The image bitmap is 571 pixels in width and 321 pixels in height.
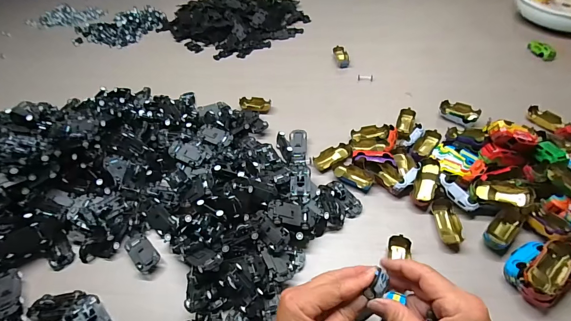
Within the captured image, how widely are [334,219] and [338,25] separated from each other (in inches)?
22.70

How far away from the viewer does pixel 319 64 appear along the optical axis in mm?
721

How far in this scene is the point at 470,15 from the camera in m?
0.82

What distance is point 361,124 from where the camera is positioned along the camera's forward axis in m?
0.58

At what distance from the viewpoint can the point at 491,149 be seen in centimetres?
45.6

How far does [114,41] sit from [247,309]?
0.81 m

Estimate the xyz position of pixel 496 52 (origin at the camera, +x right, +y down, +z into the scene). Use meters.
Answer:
(0.462, -0.236, 0.682)

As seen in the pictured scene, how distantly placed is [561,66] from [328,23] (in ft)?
1.69

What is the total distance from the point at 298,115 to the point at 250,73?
19.1 centimetres

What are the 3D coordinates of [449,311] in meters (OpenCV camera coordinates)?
(0.131, 0.120, 0.248)

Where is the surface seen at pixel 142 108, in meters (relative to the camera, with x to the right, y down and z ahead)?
(-0.274, -0.100, 0.595)

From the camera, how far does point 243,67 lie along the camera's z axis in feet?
2.41

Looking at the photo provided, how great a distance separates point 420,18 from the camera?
0.82m

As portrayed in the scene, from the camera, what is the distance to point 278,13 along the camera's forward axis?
0.85m

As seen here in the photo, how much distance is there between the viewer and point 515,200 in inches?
16.35

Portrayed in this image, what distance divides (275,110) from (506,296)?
46.3 centimetres

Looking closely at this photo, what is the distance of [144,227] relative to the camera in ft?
1.48

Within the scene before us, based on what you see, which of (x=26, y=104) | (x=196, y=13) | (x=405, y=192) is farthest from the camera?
(x=196, y=13)

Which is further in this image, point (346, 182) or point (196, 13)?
point (196, 13)

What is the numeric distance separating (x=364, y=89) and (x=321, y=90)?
0.09 meters

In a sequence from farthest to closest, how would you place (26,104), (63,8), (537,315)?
1. (63,8)
2. (26,104)
3. (537,315)

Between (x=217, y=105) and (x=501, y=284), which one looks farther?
(x=217, y=105)
